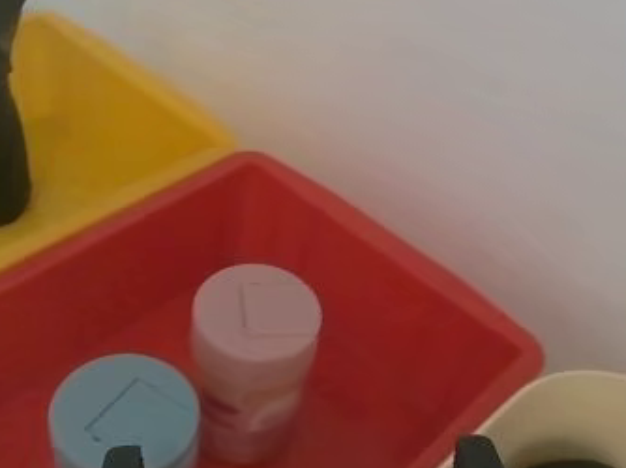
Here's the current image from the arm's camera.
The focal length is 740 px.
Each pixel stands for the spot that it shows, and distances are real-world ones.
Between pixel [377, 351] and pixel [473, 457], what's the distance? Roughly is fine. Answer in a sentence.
I'd say 0.20 metres.
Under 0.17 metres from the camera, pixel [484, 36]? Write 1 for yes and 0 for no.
0
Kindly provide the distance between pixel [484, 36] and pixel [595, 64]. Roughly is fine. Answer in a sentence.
I'd say 0.05 metres.
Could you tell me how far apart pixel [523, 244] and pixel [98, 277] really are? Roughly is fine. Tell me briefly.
About 0.21 metres apart.
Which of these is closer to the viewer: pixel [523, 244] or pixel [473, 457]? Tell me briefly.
Pixel [473, 457], I think.
